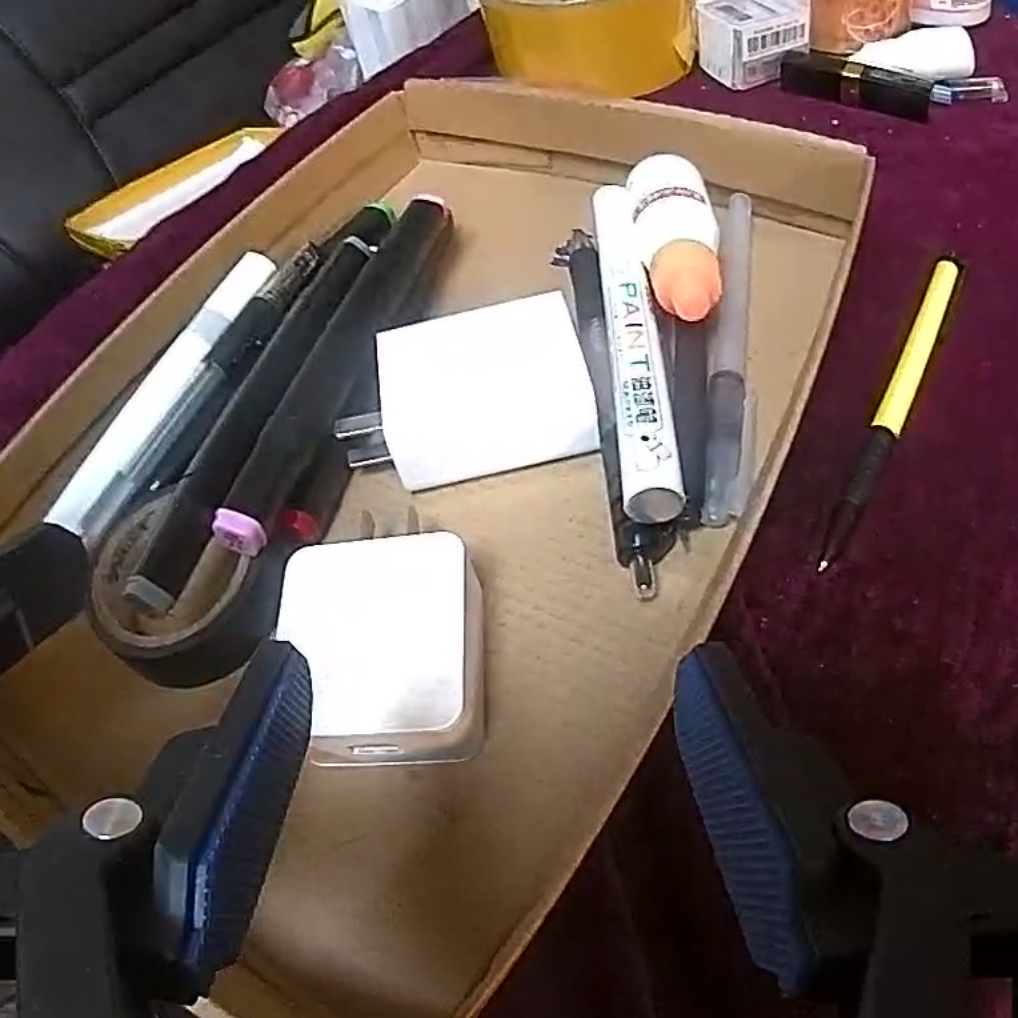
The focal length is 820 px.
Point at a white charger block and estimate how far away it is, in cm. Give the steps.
Location: (483, 388)
Edge pixels: (379, 414), (586, 368)
Span in pixels = √((586 - 379)² + (414 - 368)²) = 212 px
Real span ≈ 5.6 cm
Depth = focal length × real span / span in pixels = 820 × 5.6 / 212 = 21.7 cm
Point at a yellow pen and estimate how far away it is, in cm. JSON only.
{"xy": [926, 328], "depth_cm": 23.5}
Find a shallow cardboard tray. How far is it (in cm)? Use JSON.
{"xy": [416, 881], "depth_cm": 16.5}
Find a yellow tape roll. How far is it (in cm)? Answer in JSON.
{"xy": [601, 15], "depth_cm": 33.7}
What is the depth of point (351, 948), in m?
0.16
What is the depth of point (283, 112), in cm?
107.1
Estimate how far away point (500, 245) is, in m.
0.30
